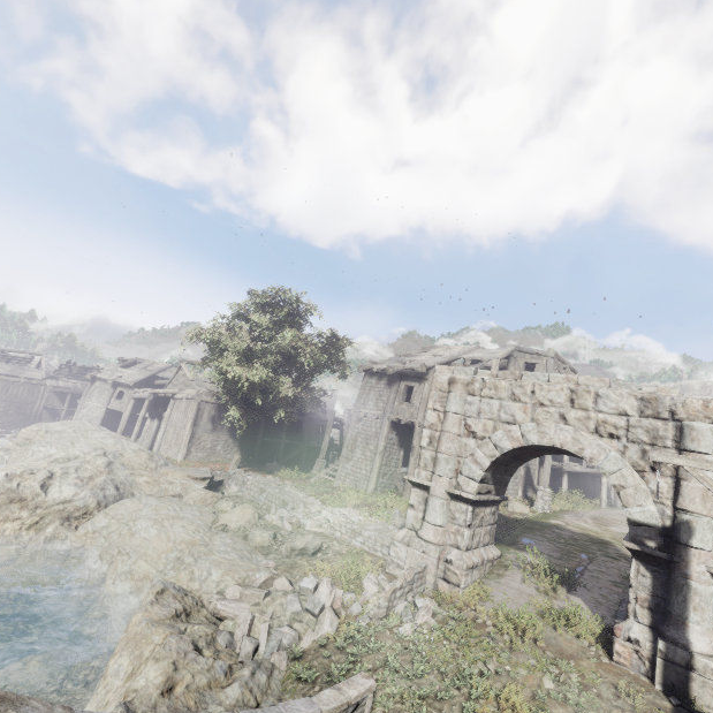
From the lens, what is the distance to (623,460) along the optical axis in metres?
8.52

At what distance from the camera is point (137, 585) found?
34.6ft

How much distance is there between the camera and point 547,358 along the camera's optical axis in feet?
69.2

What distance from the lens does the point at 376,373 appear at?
2364 cm

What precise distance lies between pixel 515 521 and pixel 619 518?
7489 mm

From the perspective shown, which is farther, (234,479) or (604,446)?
(234,479)

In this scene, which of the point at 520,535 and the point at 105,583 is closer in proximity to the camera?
the point at 105,583

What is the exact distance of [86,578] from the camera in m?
11.4

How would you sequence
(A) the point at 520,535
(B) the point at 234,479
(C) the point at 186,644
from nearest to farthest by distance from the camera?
(C) the point at 186,644, (A) the point at 520,535, (B) the point at 234,479

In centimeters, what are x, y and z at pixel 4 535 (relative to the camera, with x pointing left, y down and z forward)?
(1158, 591, 1223)

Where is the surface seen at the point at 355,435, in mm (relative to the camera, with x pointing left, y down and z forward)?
(54, 5013, 22885)

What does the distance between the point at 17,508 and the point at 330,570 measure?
35.6 feet

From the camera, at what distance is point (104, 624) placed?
9.73 m

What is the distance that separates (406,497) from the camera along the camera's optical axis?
19.1m

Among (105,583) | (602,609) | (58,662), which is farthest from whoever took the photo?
(105,583)

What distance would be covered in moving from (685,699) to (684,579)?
78.4 inches

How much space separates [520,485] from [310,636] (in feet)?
58.6

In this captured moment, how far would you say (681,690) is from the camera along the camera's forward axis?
674 cm

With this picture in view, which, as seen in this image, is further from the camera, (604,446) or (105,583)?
(105,583)

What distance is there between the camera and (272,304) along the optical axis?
27013 millimetres

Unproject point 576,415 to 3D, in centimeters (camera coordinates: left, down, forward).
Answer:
(-570, 155, 947)

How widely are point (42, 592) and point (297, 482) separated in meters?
13.7

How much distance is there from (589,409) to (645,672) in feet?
17.5
